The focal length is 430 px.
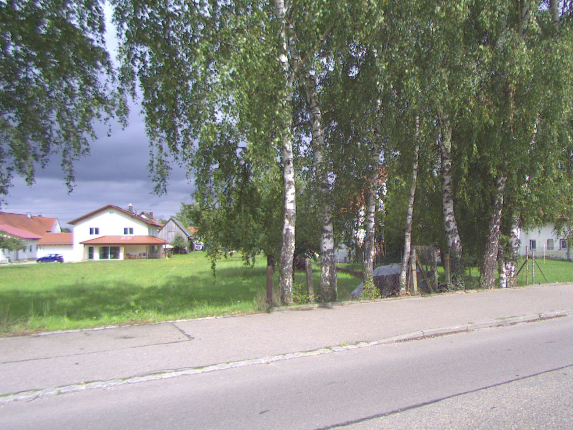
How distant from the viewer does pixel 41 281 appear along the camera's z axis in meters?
25.4

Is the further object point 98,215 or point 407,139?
point 98,215

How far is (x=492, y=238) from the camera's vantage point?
450 inches

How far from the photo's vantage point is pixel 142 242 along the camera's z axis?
73192 mm

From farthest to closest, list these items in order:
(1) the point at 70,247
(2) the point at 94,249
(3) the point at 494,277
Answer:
(1) the point at 70,247 → (2) the point at 94,249 → (3) the point at 494,277

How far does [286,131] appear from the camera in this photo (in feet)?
23.9

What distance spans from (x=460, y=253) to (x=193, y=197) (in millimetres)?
7778

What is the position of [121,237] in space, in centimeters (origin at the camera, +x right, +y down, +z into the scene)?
(-2610, 352, 7049)

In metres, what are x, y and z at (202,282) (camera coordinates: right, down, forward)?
(-4.41, 3.45, 23.06)

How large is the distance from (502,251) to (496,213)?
4.38ft

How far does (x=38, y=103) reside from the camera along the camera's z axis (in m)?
7.40

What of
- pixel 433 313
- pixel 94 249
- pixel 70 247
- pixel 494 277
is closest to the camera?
pixel 433 313

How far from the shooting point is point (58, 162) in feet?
31.3

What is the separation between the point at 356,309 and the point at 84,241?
69.5 meters

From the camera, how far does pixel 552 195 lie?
495 inches

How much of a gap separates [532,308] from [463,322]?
2.01 meters

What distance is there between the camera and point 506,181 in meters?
10.00

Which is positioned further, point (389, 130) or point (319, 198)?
point (319, 198)

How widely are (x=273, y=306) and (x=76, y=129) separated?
4583 millimetres

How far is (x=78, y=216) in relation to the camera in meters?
71.4

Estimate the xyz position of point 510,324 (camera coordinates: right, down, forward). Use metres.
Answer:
(3.89, 1.82, 7.17)

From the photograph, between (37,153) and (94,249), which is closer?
(37,153)

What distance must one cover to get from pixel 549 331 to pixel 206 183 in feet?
34.8
